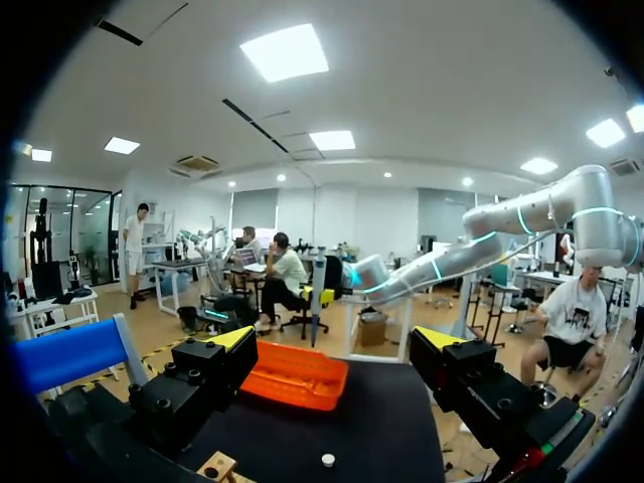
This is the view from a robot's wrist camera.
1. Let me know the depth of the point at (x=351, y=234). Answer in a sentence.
The point at (x=351, y=234) is at a depth of 5.22 meters.
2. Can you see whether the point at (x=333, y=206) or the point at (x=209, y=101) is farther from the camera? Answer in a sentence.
Comparing the point at (x=209, y=101) and the point at (x=333, y=206), the more distant object is the point at (x=333, y=206).
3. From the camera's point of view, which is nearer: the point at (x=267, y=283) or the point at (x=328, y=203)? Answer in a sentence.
In this photo, of the point at (x=267, y=283) and the point at (x=328, y=203), the one closer to the camera is the point at (x=267, y=283).
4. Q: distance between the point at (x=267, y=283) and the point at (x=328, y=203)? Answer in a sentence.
The direct distance between the point at (x=267, y=283) and the point at (x=328, y=203) works out to 3.32 meters.
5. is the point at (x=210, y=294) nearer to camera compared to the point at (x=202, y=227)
Yes
